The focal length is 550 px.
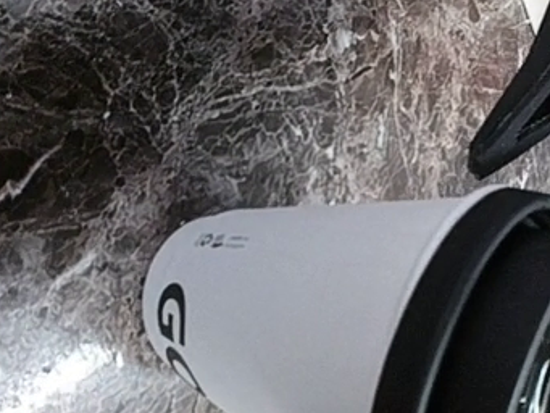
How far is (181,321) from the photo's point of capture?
5.99 inches

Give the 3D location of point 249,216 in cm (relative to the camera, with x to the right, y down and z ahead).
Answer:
(-0.7, 0.3, 16.1)

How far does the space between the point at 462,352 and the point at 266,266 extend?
55 mm

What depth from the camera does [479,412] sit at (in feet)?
0.278

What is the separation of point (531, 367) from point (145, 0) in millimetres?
158

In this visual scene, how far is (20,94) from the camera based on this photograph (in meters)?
0.149

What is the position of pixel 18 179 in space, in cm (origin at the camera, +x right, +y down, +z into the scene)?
(-7.5, -0.8, 15.1)

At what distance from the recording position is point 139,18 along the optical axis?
0.174m

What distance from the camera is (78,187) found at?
0.539 ft

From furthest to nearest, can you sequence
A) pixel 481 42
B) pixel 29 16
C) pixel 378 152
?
1. pixel 481 42
2. pixel 378 152
3. pixel 29 16

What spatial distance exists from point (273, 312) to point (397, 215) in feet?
0.113

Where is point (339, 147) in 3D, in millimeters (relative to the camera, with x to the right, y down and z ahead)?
(28, -26, 243)

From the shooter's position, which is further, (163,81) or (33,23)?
(163,81)

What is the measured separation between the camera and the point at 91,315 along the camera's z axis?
0.554 feet

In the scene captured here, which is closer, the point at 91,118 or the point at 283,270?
the point at 283,270

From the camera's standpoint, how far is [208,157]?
0.197 meters

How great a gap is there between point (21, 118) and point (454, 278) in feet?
0.415

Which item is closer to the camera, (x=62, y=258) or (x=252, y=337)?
(x=252, y=337)

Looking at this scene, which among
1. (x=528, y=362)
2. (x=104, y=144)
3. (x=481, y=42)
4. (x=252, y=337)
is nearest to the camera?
(x=528, y=362)

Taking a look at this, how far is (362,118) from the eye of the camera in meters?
0.253

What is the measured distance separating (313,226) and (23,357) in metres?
0.098

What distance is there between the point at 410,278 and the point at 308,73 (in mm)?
148

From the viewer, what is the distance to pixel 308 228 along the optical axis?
0.435 feet
